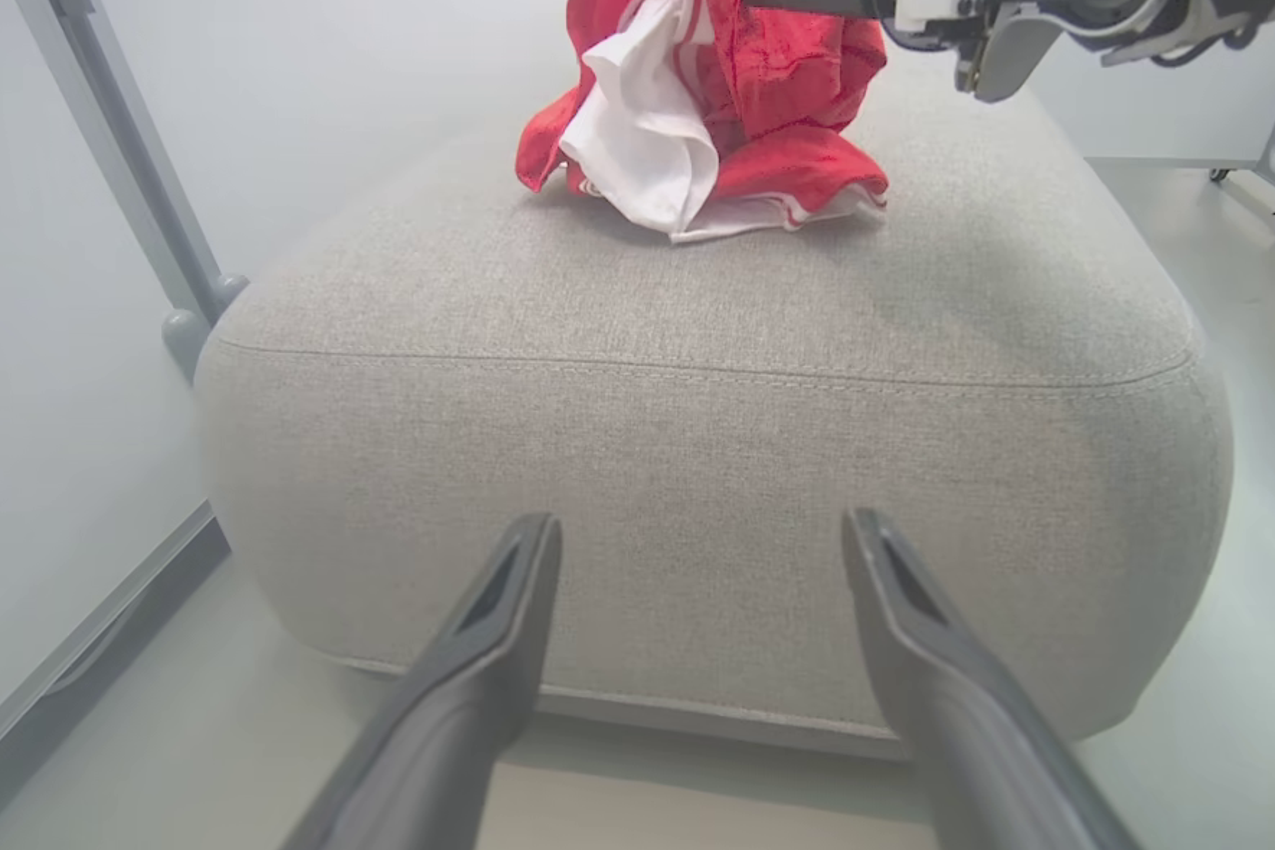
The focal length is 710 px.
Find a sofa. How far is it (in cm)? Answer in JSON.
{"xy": [715, 477], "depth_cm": 32.0}
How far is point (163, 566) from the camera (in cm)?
63.7
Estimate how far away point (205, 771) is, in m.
0.537
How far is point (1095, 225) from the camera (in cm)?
37.1
